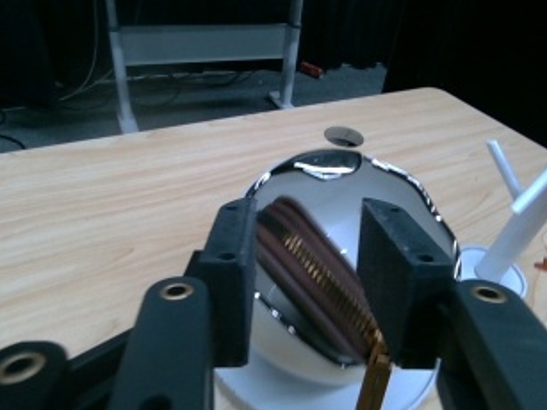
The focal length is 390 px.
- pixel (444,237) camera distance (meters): 0.223
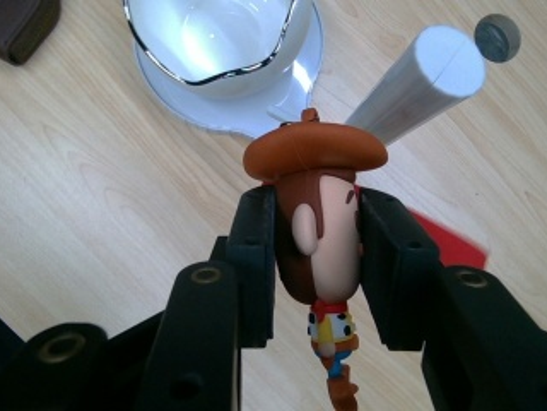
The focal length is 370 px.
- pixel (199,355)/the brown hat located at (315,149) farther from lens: brown hat located at (315,149)
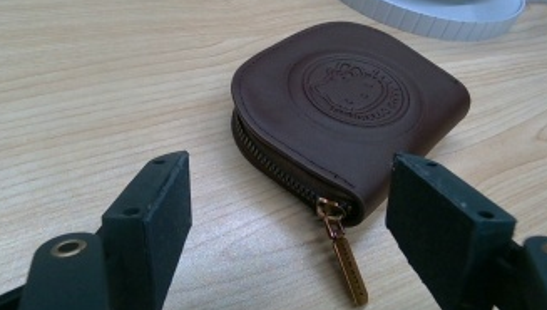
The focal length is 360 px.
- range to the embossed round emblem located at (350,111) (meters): 0.158
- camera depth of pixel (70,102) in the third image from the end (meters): 1.822
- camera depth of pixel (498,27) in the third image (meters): 0.277
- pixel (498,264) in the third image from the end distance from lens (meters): 0.293
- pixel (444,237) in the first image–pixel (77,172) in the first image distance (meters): 0.328
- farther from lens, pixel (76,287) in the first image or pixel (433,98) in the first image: pixel (433,98) in the first image
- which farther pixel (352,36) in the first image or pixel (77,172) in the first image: pixel (352,36) in the first image
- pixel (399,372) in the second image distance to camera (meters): 0.346
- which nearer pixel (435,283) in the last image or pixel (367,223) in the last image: pixel (435,283) in the last image
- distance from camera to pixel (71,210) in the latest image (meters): 0.135
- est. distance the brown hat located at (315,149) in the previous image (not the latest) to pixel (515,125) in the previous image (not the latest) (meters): 0.361
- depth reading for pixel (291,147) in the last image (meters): 0.142
